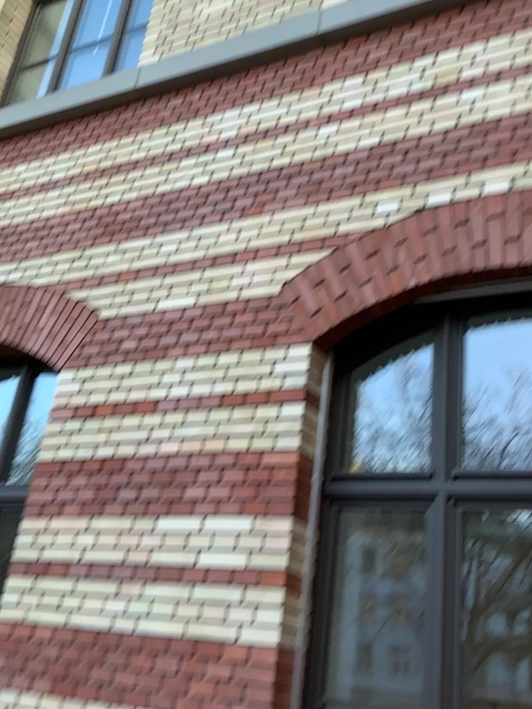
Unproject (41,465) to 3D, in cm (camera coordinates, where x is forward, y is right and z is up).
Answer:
(417, -113, -55)

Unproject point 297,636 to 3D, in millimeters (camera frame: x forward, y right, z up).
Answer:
(3260, 125, -1100)

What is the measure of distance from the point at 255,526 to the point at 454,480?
0.85m

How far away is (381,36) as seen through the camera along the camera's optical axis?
13.7ft

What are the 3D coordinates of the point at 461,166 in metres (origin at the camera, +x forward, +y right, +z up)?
(3.62, 0.89, 0.85)

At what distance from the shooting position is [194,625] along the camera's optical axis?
11.3 ft

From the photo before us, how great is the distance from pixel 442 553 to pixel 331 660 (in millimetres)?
675

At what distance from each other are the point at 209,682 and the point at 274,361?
4.45 ft

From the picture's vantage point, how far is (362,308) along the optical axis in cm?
364

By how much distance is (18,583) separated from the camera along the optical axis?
13.1 ft

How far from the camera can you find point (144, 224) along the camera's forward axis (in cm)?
463

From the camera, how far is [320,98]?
427cm

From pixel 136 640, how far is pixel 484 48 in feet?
10.4

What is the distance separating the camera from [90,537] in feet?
12.8

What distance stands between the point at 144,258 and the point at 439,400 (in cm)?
188

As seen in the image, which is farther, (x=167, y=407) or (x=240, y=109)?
(x=240, y=109)

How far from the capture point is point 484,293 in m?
3.51

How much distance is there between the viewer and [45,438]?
13.9 feet

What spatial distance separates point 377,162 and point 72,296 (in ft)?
6.33

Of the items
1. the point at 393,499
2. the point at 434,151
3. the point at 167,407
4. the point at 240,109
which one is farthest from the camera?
the point at 240,109

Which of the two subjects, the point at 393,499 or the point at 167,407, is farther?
the point at 167,407

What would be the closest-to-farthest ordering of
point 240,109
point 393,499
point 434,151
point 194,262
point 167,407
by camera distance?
point 393,499, point 434,151, point 167,407, point 194,262, point 240,109

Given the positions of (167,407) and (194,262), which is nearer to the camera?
(167,407)
